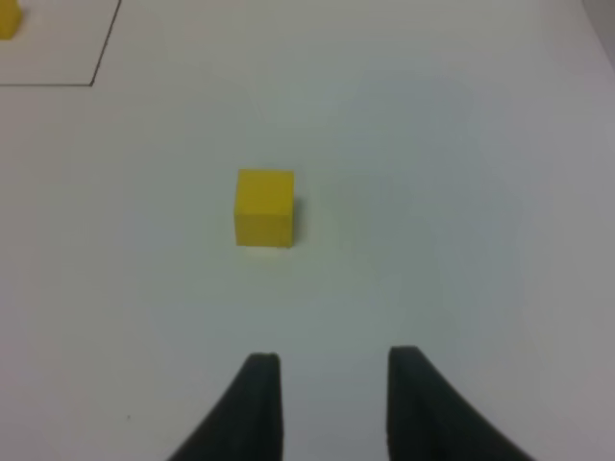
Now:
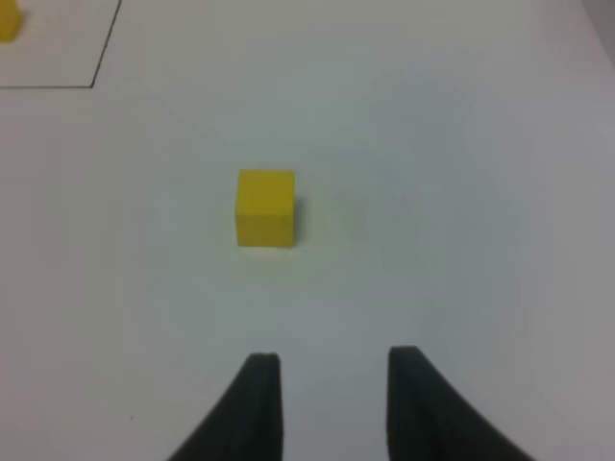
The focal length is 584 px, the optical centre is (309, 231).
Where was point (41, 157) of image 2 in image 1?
[40, 155]
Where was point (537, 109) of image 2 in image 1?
[538, 108]
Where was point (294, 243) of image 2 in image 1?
[293, 242]
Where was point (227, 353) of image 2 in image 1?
[226, 353]
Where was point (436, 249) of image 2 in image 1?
[436, 249]
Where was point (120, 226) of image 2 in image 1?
[119, 225]
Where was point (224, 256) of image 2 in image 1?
[223, 256]
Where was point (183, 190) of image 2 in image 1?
[182, 189]
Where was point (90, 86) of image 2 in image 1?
[90, 85]
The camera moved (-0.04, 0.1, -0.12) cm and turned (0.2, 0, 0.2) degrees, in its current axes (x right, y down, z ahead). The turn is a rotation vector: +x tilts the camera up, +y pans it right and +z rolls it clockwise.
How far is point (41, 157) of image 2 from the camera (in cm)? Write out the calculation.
Match in image 1: (40, 155)
Lens distortion: small
With the camera's turn undone = (40, 155) rotated by (-0.2, 0, -0.2) degrees = (40, 158)
Parallax in x = 40 - 41 = -1 px, too small to triangulate
Depth ~ 46.1 cm
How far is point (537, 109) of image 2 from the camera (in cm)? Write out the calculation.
Match in image 1: (538, 108)
Lens distortion: small
With the camera's turn undone = (538, 108) rotated by (-0.2, 0, -0.2) degrees = (537, 109)
Parallax in x = 537 - 537 = 0 px, too small to triangulate
Depth ~ 52.5 cm
